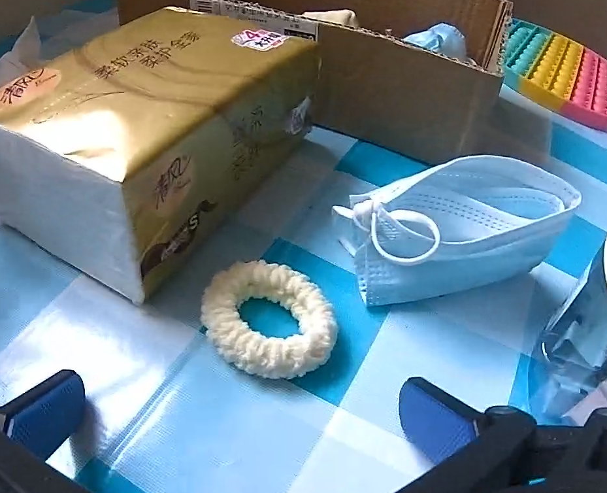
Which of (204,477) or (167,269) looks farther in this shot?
(167,269)

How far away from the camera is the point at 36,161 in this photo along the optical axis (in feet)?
0.47

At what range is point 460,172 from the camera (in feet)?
0.54

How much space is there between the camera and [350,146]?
257 millimetres

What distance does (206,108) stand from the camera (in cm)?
15.9

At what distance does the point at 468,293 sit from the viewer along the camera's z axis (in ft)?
0.64

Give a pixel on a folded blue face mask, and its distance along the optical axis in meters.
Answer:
(462, 223), 0.166 meters

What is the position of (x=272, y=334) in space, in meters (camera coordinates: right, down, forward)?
(-0.011, 0.031, 0.170)

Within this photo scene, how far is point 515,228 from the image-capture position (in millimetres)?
154

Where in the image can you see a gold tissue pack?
(142, 125)

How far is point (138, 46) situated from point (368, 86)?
0.372 ft

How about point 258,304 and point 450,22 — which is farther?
point 450,22

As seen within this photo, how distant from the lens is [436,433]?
0.11 metres

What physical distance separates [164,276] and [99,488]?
0.263ft

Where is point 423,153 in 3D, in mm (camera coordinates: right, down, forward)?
(65, -49, 250)

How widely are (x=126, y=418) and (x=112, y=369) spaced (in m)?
0.02

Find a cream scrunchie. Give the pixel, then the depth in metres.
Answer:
[268,318], 0.174 metres

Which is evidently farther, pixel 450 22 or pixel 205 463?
pixel 450 22

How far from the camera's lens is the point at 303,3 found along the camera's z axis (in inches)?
13.61

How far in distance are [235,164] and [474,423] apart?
133 mm
